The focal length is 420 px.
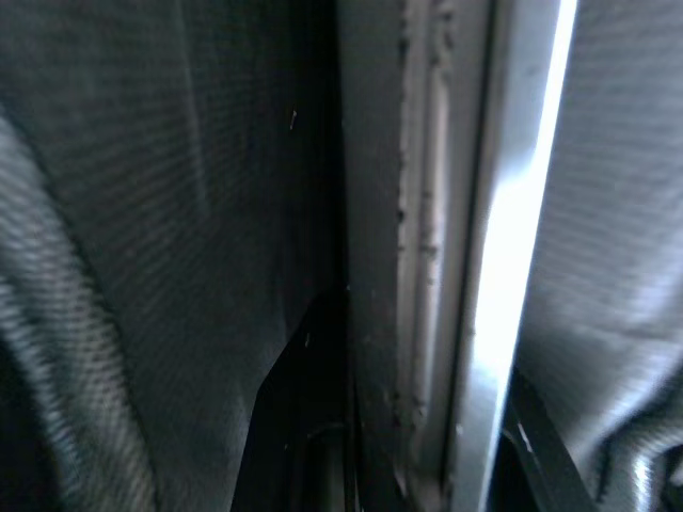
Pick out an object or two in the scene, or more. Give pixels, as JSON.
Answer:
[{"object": "silver laptop", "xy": [511, 236]}]

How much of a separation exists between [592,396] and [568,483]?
0.067 ft

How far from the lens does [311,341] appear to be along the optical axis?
7.2 centimetres

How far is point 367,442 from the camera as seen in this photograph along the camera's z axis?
6.6 centimetres

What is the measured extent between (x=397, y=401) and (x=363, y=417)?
1.1cm

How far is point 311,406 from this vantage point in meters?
0.063

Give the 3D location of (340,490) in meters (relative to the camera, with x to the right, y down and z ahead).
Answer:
(0.000, 0.034, 0.060)

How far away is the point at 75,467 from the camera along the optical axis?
6.2 cm

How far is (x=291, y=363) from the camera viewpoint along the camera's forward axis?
0.069m

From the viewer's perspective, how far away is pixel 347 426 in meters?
0.062

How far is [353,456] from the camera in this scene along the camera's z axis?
0.063 meters

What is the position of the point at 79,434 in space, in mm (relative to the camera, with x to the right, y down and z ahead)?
(-39, 27, 61)

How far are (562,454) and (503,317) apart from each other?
2.5cm

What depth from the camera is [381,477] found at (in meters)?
0.064
